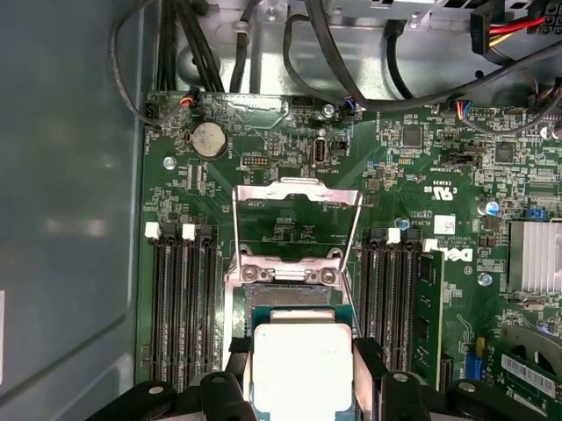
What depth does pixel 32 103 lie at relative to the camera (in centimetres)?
11.7

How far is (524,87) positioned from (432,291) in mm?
153

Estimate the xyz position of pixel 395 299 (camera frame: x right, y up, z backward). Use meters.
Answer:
(0.069, -0.051, -0.207)

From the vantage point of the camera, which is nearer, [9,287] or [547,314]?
[9,287]

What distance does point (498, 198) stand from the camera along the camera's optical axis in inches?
8.36

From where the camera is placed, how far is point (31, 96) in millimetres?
116

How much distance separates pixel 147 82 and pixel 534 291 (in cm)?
26.4

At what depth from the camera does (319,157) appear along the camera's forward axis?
0.656ft

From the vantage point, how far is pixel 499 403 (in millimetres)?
93

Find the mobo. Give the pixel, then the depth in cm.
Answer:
[290,141], 21.1 cm

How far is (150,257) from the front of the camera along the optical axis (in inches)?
8.13

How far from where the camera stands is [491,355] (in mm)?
193

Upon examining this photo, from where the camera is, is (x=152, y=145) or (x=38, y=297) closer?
(x=38, y=297)

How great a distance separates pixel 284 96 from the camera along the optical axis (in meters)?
0.21

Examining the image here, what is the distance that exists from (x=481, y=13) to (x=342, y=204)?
0.391ft

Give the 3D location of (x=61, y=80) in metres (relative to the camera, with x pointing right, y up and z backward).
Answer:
(-0.084, 0.052, -0.132)

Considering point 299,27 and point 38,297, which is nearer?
point 38,297

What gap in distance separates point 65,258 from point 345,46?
0.662 ft
